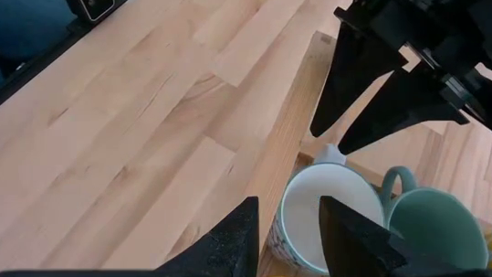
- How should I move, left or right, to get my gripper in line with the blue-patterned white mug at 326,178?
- For the blue-patterned white mug at 326,178, it's right.
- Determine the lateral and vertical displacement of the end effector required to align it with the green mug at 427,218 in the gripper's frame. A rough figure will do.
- Slide 6 in right and 4 in down.
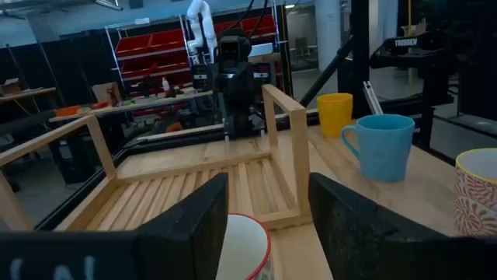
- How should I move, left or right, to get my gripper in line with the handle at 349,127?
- For the handle at 349,127, it's right.
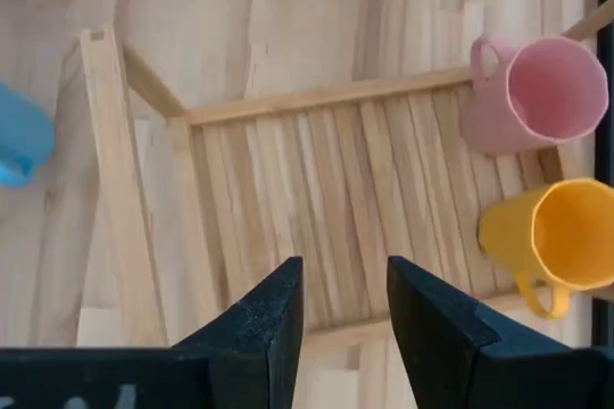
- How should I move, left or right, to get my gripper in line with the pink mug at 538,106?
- For the pink mug at 538,106, it's right.
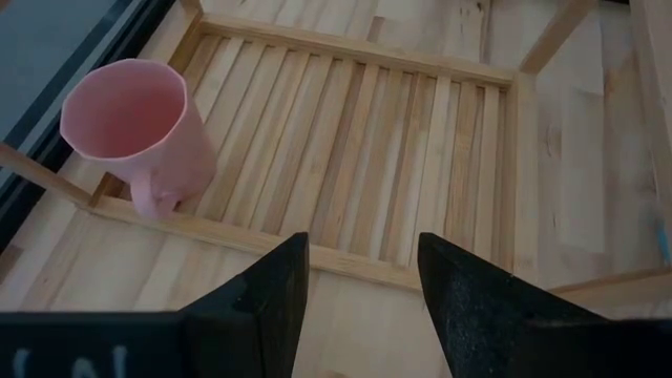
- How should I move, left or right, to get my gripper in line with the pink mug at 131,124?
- For the pink mug at 131,124, it's left.
